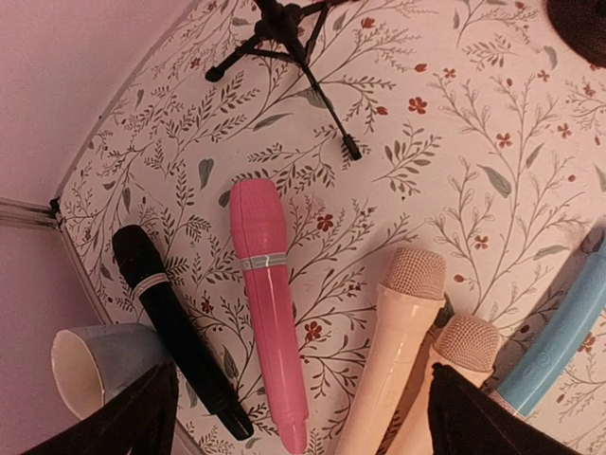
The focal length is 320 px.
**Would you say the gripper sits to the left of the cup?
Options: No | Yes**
No

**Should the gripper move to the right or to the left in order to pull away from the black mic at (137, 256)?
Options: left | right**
right

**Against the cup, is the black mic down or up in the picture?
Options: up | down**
up

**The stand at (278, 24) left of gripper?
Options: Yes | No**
Yes

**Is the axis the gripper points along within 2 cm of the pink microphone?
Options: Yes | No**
No

